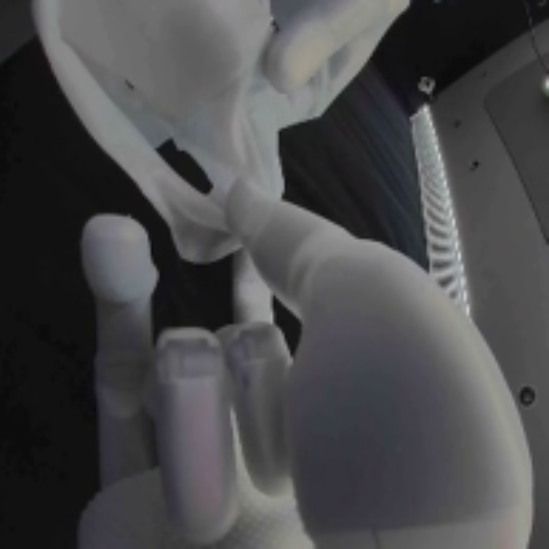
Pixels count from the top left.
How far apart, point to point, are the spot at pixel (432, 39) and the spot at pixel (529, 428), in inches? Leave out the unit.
106.3
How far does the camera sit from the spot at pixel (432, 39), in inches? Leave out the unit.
79.4
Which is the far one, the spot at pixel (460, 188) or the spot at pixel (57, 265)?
spot at pixel (460, 188)
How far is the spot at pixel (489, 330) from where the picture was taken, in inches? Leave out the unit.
43.2
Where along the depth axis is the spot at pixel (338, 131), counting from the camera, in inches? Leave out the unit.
47.9
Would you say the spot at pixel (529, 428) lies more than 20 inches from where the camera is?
yes
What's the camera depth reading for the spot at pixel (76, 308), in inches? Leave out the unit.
16.3
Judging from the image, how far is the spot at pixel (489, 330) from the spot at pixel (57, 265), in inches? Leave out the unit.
64.2
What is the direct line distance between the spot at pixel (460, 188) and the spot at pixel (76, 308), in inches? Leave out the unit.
83.7
